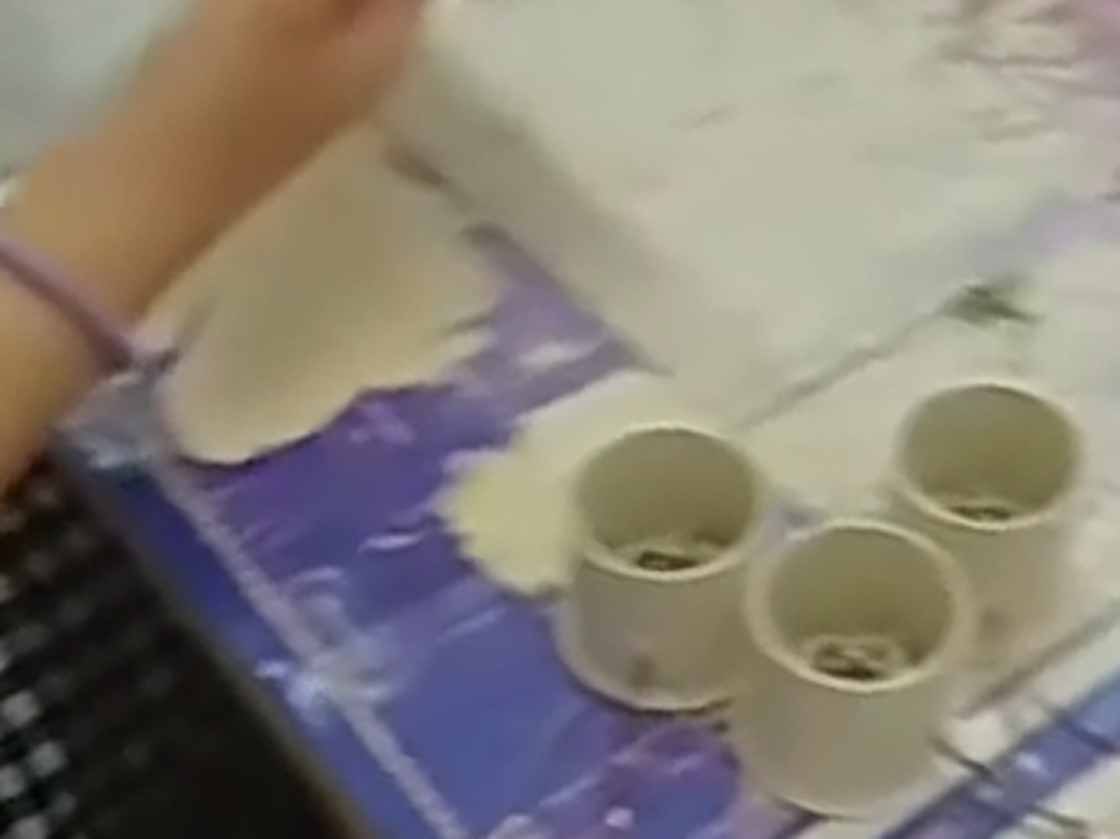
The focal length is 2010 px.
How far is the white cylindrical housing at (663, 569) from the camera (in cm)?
50.7
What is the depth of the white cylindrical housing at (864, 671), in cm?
49.5
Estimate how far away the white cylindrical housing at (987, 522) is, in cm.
51.8
